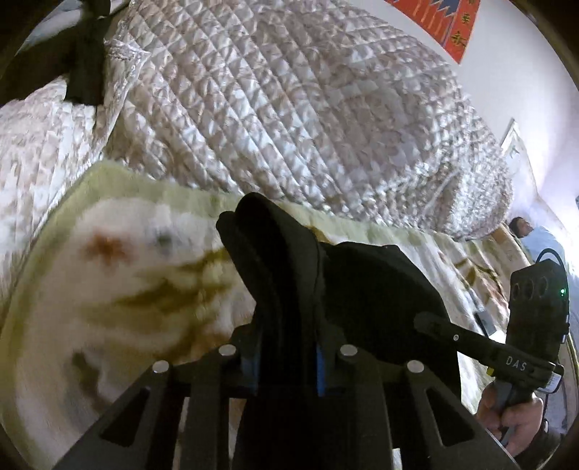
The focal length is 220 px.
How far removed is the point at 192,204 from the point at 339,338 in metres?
0.305

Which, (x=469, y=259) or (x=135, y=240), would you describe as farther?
(x=469, y=259)

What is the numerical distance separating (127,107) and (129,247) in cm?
24.6

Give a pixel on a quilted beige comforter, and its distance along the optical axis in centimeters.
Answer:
[308, 109], 35.4 centimeters

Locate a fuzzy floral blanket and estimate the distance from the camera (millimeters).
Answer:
(119, 289), 176 millimeters

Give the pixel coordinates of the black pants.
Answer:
[290, 275]

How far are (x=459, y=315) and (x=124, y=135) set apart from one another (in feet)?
2.404

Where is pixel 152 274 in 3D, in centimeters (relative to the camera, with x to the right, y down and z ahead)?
(-14.4, 2.9, 20.9)

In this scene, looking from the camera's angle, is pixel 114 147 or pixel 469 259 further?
pixel 469 259

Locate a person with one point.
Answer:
(525, 231)

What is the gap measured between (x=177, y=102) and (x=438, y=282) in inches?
24.49

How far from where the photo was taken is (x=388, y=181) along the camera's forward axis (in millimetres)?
440

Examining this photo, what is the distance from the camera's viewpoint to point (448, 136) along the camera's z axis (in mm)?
368

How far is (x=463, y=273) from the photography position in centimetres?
48.4

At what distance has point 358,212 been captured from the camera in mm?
505

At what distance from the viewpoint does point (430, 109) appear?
32.9 centimetres

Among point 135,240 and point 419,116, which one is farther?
point 419,116

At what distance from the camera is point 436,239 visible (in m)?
0.549

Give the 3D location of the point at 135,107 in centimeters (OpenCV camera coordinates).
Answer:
(-24.8, -23.1, 24.7)

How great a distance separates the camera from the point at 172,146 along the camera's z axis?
31.5cm

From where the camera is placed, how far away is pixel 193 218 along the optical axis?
300 millimetres
